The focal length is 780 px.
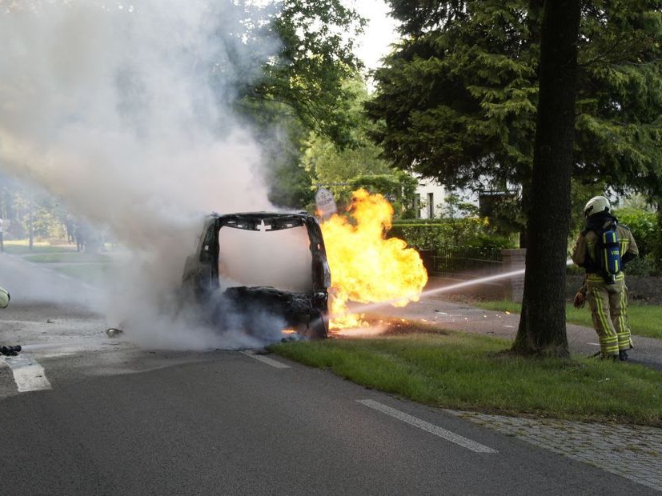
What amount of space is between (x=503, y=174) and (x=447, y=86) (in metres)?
2.23

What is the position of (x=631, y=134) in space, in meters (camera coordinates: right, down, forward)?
(5.83, -2.20, 15.50)

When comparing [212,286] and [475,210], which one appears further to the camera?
[475,210]

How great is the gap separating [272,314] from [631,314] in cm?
662

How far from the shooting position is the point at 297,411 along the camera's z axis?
6315 mm

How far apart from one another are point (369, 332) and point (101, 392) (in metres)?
4.98

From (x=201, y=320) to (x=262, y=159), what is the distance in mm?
4848

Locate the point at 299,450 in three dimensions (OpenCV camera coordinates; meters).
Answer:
(-0.21, 1.34, 5.20)

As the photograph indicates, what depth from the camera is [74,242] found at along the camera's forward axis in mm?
55035

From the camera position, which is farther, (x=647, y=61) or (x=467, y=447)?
(x=647, y=61)

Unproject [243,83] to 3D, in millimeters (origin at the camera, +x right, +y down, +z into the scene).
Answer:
(-1776, -3346, 15853)

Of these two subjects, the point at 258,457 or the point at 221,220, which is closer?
the point at 258,457

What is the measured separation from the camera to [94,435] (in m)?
5.49

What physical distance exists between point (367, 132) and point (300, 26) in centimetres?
290

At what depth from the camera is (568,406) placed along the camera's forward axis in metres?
6.55

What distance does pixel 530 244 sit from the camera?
8.53 metres

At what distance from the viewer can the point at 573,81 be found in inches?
327

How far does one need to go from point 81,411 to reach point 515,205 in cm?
1267

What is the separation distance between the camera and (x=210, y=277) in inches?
377

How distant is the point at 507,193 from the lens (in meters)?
17.3

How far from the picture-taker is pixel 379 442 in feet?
17.9

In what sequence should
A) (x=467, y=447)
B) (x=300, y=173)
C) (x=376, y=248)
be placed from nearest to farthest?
(x=467, y=447) < (x=376, y=248) < (x=300, y=173)

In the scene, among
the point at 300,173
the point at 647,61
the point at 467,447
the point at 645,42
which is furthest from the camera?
the point at 300,173
